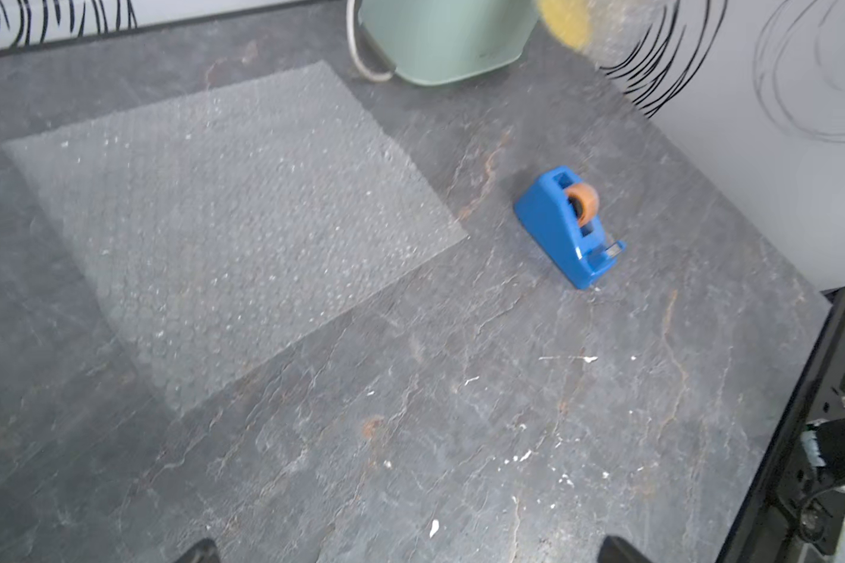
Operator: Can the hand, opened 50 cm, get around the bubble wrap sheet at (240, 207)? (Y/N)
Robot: Y
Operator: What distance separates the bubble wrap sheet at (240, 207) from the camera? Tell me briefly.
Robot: The camera is 35.0 cm from the bubble wrap sheet at (240, 207).
